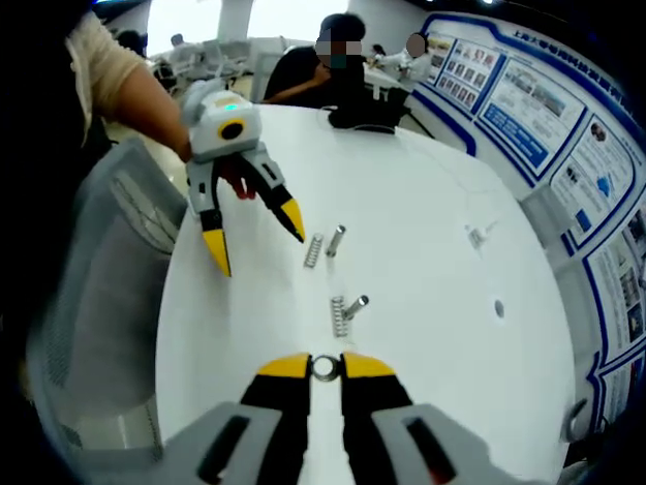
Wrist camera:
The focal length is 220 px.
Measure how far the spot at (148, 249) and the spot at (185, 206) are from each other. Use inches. 3.9 inches
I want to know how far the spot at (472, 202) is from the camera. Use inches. 20.8 inches
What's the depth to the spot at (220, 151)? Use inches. 7.8 inches
